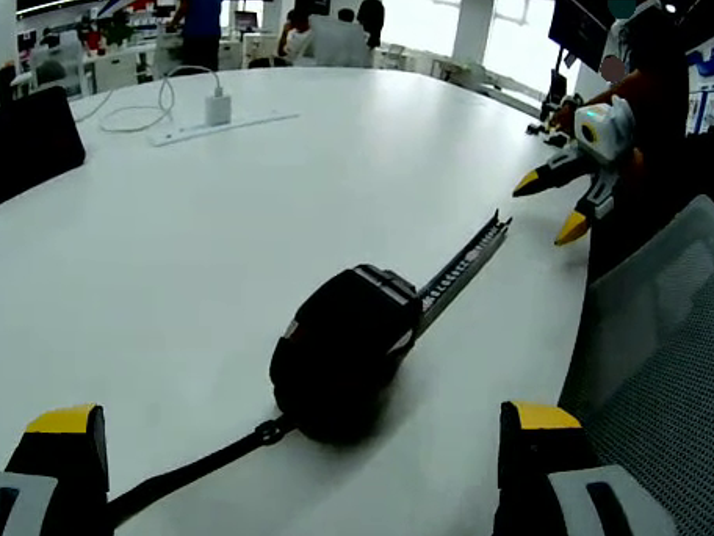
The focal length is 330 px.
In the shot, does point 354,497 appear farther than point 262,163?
No

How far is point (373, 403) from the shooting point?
0.655 feet

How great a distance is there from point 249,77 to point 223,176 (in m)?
0.753

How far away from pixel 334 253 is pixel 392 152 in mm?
305

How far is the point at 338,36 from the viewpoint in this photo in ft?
4.789

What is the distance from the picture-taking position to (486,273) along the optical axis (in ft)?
1.072

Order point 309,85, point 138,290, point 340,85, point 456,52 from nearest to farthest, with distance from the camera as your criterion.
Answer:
1. point 138,290
2. point 309,85
3. point 340,85
4. point 456,52

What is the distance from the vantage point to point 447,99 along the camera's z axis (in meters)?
1.165

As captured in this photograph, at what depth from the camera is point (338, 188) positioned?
15.79 inches

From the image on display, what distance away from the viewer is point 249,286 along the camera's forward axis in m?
0.253

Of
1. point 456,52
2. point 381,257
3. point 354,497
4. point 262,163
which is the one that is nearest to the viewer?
point 354,497

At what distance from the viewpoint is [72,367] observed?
0.156m

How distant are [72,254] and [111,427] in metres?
0.183

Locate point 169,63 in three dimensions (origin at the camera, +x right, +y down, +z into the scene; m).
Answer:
(-1.757, -1.968, 2.394)

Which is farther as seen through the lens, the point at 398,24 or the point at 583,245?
the point at 398,24

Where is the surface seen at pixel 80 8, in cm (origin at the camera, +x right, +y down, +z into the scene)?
(-456.8, -441.3, 280.9)

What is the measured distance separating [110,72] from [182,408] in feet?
10.833

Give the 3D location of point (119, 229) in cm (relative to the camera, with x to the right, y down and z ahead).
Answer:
(-23.1, -3.5, 26.6)

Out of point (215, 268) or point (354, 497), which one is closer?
point (354, 497)

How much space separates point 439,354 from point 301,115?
0.571 metres

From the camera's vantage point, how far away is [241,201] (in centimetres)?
34.1

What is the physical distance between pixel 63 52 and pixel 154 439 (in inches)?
123.98

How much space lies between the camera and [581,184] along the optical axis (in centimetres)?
70.8
